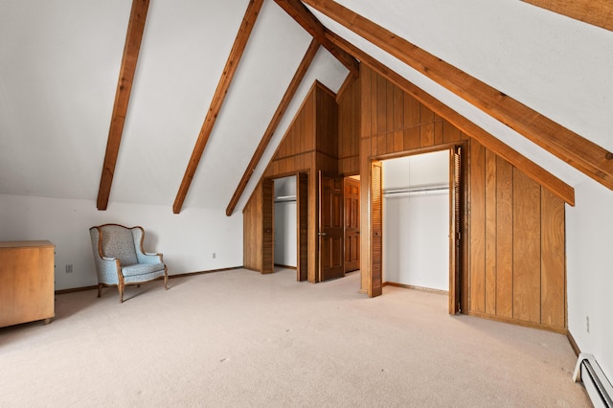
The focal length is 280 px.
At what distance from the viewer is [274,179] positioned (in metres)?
6.22

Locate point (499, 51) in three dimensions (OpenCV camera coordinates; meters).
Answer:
(0.78, -0.61, 1.12)

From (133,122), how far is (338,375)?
13.0 feet

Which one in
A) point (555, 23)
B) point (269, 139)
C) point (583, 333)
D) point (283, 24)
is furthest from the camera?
point (269, 139)

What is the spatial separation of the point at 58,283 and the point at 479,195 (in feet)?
19.4

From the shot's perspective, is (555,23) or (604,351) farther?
(604,351)

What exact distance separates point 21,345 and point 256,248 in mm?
3967

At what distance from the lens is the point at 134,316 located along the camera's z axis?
318cm

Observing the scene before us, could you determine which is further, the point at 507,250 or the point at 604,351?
the point at 507,250

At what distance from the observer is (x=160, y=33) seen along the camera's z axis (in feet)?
10.5

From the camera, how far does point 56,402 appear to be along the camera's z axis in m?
1.67

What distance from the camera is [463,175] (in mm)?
3334

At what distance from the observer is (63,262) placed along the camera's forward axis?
13.9ft

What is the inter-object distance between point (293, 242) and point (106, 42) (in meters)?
4.70

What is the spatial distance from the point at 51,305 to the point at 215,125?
308 centimetres

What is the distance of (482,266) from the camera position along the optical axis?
3.16 meters

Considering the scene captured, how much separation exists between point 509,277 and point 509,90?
2386 millimetres

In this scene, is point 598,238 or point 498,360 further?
point 498,360

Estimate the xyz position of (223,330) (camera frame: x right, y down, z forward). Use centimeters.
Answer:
(-81, 125, 274)

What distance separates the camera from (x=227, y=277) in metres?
5.43

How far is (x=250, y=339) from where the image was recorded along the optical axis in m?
2.54

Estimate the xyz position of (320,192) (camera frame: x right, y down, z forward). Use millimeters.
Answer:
(246, -212, 4938)

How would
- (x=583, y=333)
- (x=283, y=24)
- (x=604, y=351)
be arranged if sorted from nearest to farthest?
(x=604, y=351) → (x=583, y=333) → (x=283, y=24)
